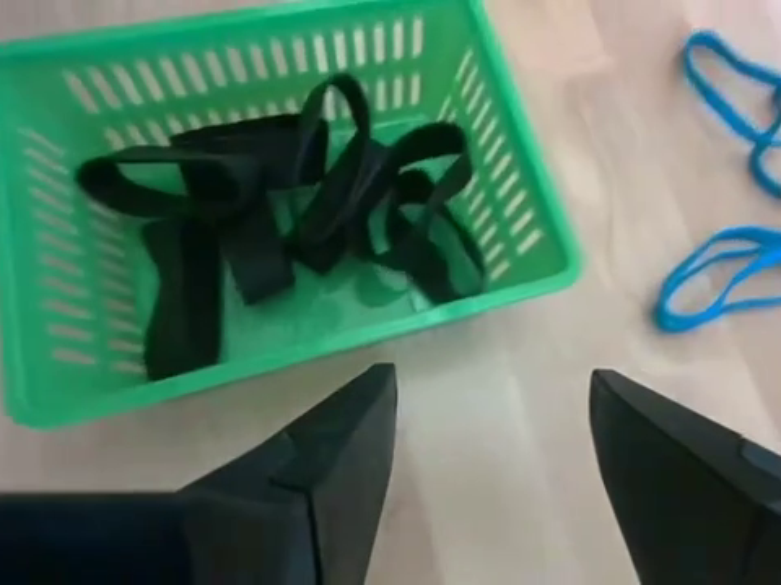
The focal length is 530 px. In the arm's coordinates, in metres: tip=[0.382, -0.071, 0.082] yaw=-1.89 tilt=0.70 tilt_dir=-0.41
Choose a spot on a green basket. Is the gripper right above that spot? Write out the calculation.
Green basket: at (90, 91)
Where the gripper would land: (459, 424)
Gap right in the image ≈ -0.124 m
Gap up in the image ≈ 0.097 m
Image right, in the arm's axes = (cos(yaw), sin(yaw)) = (cos(-1.89), sin(-1.89)) = (-0.314, -0.949)
Image up, in the arm's axes = (-sin(yaw), cos(yaw)) = (0.949, -0.314)
Move = gap right × image right + gap up × image up = -0.124 × (-0.314, -0.949) + 0.097 × (0.949, -0.314) = (0.131, 0.087) m
Goal = tip + move = (0.382, -0.071) + (0.131, 0.087) = (0.513, 0.016) m
Length of the move = √(0.131² + 0.087²) = 0.157 m
Lined up (within 0.02 m)? 0.157 ≥ 0.02, so no
